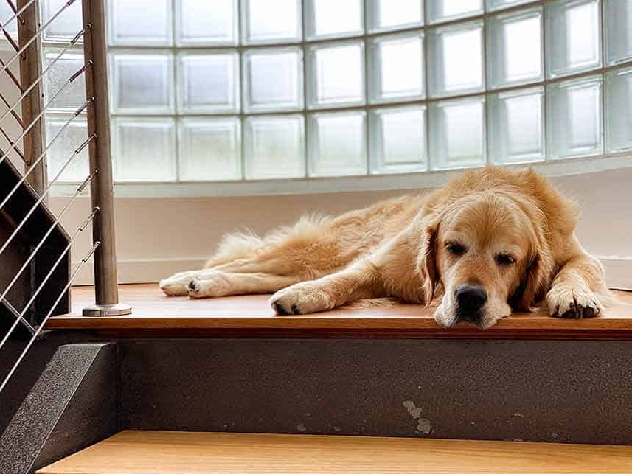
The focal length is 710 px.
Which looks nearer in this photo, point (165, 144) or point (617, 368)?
point (617, 368)

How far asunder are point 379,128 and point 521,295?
4.46 feet

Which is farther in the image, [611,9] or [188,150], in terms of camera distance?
[188,150]

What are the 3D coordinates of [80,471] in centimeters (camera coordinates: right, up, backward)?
(-44, -44, -133)

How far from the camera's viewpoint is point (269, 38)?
9.75 feet

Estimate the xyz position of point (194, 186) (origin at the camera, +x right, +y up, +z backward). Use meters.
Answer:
(-0.51, 0.21, -2.96)

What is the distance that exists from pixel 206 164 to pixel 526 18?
1384 millimetres

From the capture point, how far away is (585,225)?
238 centimetres

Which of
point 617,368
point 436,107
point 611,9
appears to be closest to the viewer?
point 617,368

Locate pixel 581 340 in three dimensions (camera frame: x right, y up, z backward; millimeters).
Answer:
(536, -209, -1435)

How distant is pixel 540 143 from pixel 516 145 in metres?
0.09

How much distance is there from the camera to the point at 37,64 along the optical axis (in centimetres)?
191

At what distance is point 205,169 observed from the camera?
3.00 meters

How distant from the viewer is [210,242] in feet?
9.73

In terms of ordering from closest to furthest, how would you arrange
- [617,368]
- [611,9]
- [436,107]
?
[617,368], [611,9], [436,107]

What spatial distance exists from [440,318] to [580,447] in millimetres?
374

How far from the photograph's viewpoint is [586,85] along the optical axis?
2379 millimetres

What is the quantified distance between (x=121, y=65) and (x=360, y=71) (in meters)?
1.00

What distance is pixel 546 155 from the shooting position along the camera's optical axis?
2.50 m

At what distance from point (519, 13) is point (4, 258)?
74.6 inches

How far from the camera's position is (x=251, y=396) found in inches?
62.5

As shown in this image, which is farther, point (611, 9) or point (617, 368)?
point (611, 9)

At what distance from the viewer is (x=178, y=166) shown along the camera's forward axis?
9.83 ft
